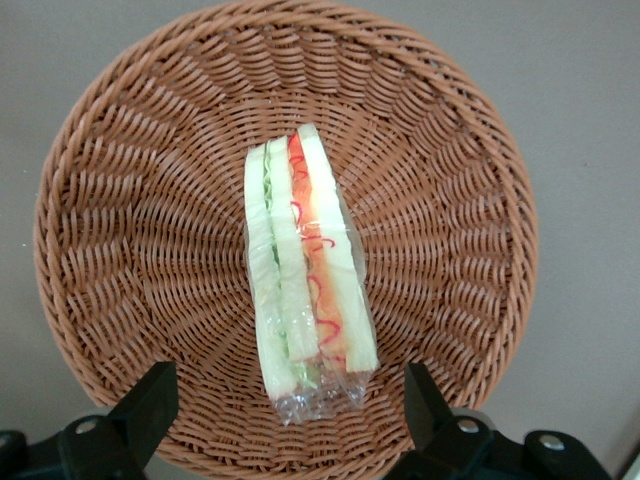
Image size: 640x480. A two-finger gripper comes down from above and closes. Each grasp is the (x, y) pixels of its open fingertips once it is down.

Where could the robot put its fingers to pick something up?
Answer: [[228, 321], [388, 256]]

